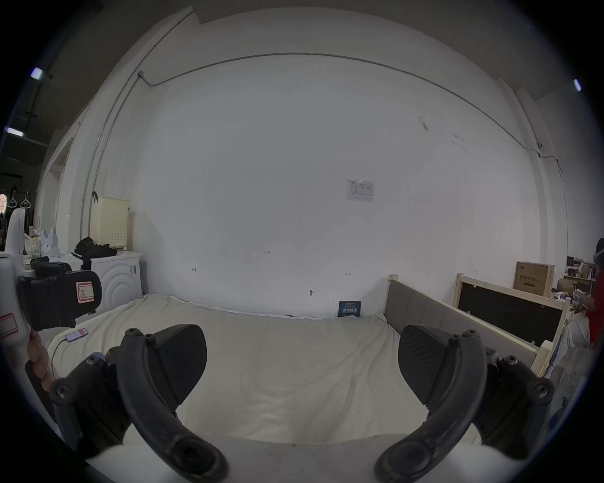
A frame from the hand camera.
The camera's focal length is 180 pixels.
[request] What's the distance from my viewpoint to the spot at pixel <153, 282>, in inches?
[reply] 51.6 inches.
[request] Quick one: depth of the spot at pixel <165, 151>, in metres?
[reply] 1.290 metres.
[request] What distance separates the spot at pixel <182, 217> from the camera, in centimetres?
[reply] 129.8 centimetres.
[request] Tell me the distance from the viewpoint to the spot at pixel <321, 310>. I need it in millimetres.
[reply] 1302 millimetres.
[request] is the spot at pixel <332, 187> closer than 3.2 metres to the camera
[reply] Yes.
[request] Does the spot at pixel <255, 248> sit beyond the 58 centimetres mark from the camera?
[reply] Yes.
